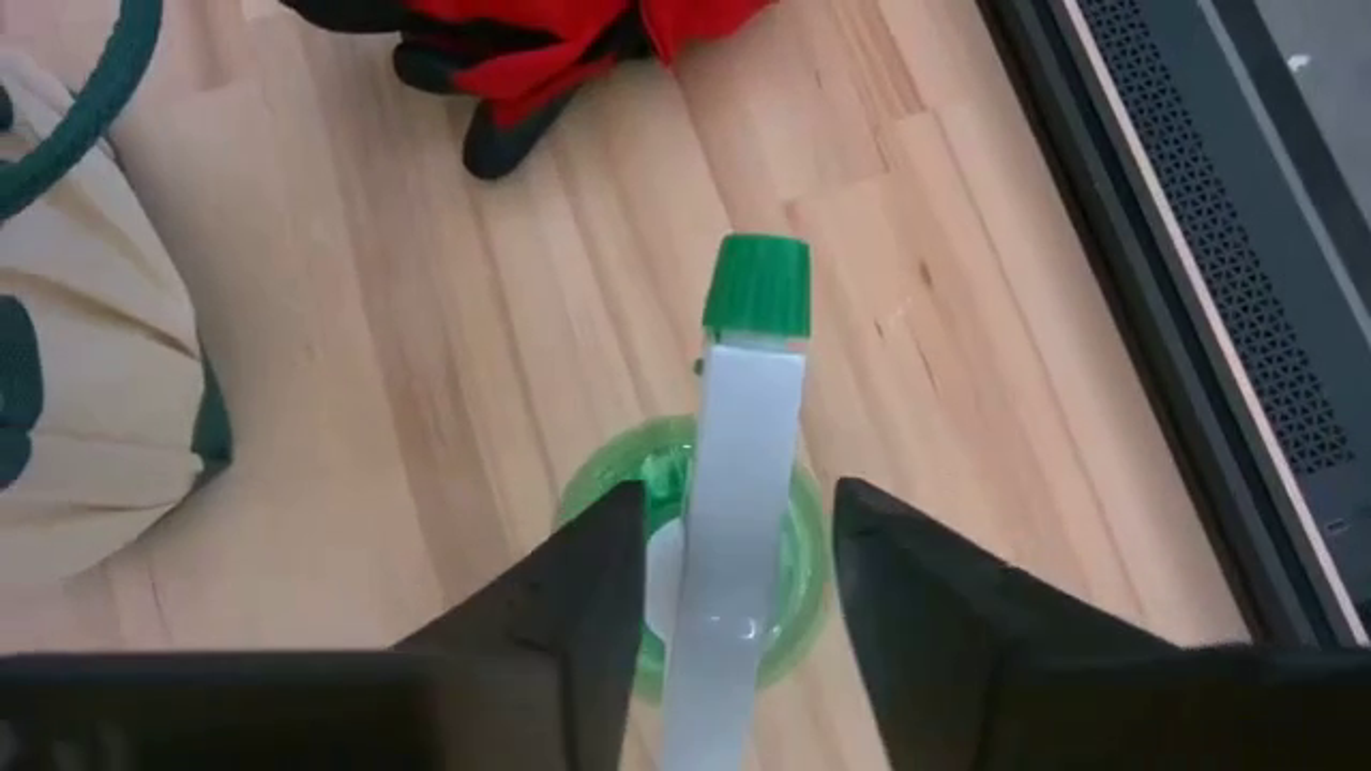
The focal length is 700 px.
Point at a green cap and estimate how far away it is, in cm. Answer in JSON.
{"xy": [759, 288], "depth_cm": 9.6}
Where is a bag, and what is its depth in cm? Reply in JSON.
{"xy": [112, 405], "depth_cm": 19.5}
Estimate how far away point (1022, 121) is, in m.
0.281
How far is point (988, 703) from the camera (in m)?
0.063
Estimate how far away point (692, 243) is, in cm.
27.1
